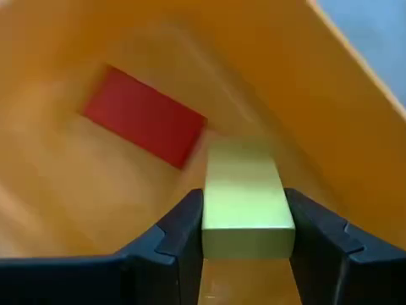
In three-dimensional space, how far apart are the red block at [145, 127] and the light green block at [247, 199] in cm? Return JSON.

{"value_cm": 7.6}

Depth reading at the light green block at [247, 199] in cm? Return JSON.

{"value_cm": 9.2}

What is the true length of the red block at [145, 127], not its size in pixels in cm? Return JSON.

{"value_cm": 5.8}

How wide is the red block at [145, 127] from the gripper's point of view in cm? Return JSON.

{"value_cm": 2.9}

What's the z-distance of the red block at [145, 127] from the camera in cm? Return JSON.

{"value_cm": 14.3}

